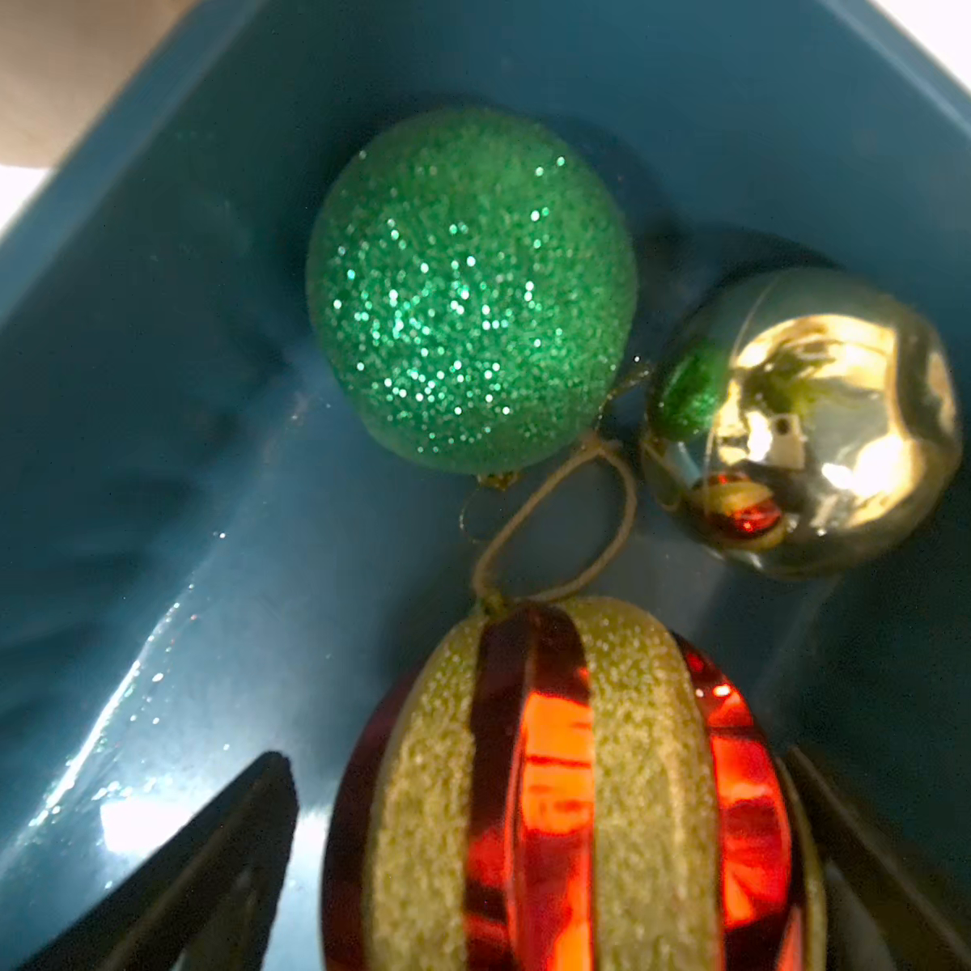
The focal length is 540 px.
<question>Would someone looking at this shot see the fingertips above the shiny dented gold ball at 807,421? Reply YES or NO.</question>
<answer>NO</answer>
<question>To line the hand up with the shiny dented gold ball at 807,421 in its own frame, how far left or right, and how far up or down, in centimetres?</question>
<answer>right 5.1 centimetres; up 5.1 centimetres</answer>
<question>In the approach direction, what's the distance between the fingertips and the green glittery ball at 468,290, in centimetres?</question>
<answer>3.0 centimetres</answer>
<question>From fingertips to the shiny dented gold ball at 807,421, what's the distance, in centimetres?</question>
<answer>7.9 centimetres</answer>
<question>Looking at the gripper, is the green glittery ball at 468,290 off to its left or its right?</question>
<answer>left</answer>
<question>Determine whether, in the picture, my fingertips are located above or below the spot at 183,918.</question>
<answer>above</answer>
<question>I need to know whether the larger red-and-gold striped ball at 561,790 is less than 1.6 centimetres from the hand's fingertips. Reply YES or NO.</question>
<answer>NO</answer>
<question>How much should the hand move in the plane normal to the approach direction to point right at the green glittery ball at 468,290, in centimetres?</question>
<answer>left 1.0 centimetres; up 7.4 centimetres</answer>
